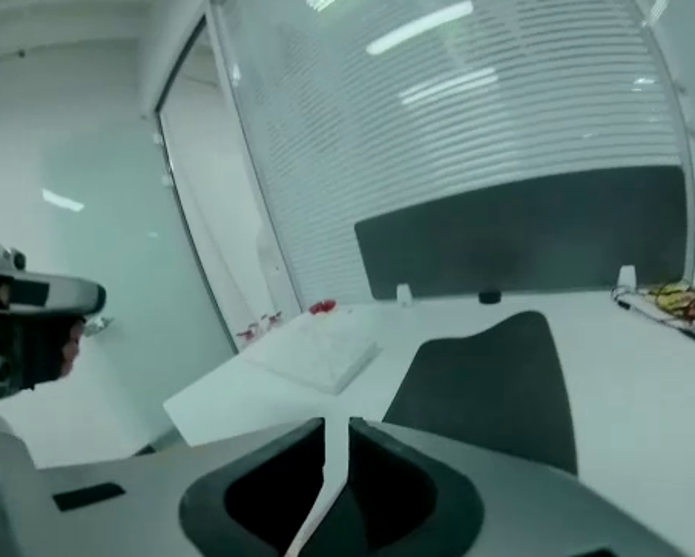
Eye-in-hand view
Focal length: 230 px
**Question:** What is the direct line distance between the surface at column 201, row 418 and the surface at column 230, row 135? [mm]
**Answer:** 2407

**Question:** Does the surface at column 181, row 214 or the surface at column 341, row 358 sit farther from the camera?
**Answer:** surface at column 181, row 214

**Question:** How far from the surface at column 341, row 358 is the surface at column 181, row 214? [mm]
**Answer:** 1572

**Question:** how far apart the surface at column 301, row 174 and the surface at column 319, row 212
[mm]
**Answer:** 145

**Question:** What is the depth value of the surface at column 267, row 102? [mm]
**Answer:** 707

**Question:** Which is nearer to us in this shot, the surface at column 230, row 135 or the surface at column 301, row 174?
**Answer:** surface at column 301, row 174

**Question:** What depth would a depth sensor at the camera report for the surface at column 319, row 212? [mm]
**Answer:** 742

